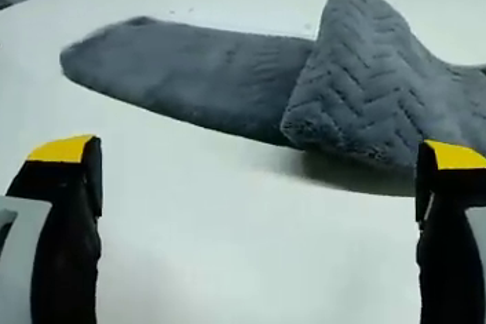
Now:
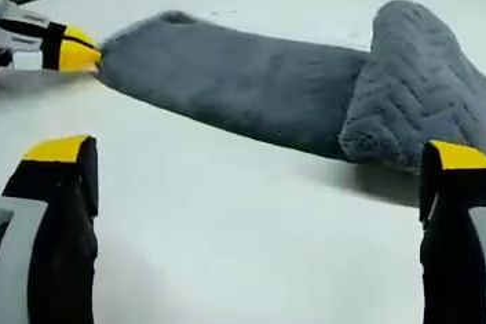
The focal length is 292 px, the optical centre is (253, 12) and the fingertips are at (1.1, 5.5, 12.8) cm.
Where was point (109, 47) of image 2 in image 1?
[73, 49]
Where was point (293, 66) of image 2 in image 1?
[246, 58]
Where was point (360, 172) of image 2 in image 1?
[306, 158]
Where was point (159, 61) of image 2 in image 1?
[119, 59]
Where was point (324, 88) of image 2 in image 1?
[274, 78]
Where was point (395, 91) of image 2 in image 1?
[336, 78]
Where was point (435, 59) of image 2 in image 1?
[382, 45]
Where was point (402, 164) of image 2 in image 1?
[342, 150]
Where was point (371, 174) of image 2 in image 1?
[317, 161]
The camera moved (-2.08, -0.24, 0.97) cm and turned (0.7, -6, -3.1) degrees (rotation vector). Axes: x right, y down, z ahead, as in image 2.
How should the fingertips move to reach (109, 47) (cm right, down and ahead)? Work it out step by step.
Same point in image 1: (73, 49)
Lens distortion: too large to triangulate
Depth ~ 30.3 cm
Right of the camera ~ -16.4 cm
Down from the camera ~ 4.1 cm
From the fingertips = (right, down, depth) - fingertips = (-16.4, 4.1, 30.3) - (1.1, 5.5, 12.8) = (-17.5, -1.4, 17.5) cm
Between the fingers? no
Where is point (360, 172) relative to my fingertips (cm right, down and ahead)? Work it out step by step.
Same point in image 1: (306, 158)
Lens distortion: too large to triangulate
Depth ~ 16.6 cm
Right of the camera ~ 7.2 cm
Down from the camera ~ 10.8 cm
From the fingertips = (right, down, depth) - fingertips = (7.2, 10.8, 16.6) - (1.1, 5.5, 12.8) = (6.1, 5.3, 3.8) cm
Between the fingers? no
